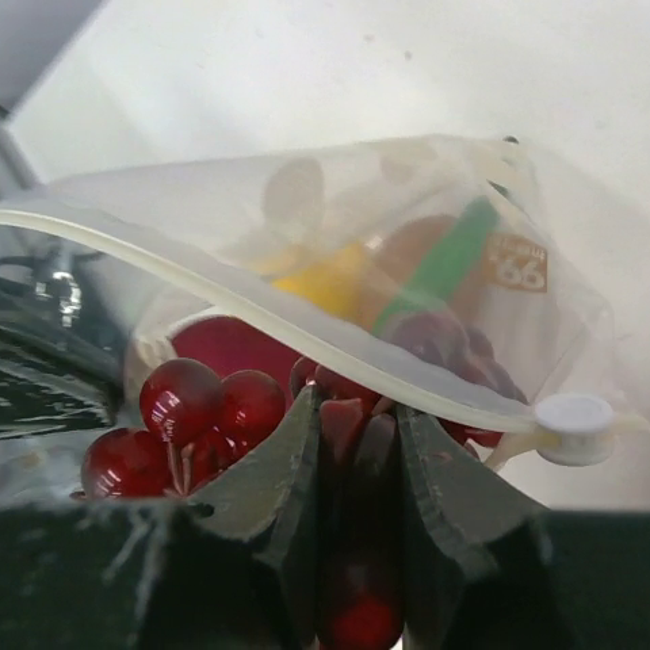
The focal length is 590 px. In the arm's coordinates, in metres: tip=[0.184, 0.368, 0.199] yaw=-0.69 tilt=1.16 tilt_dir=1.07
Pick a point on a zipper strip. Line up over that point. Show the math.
Zipper strip: pixel (240, 305)
Where the gripper would land: (491, 431)
Offset right in the image ≈ -0.009 m
Offset up in the image ≈ 0.014 m
Image right, in the arm's axes = (cos(yaw), sin(yaw)) = (cos(-0.69), sin(-0.69)) = (0.771, -0.637)
Image up, in the arm's axes = (-sin(yaw), cos(yaw)) = (0.637, 0.771)
Move = offset right * image right + offset up * image up = -0.009 * (0.771, -0.637) + 0.014 * (0.637, 0.771) = (0.002, 0.017) m
Goal = tip + move = (0.184, 0.368) + (0.002, 0.017) = (0.186, 0.385) m
Length of the move = sqrt(0.002^2 + 0.017^2) = 0.017 m
Lined up before moving (within 0.02 m)? 0.017 < 0.02, so yes
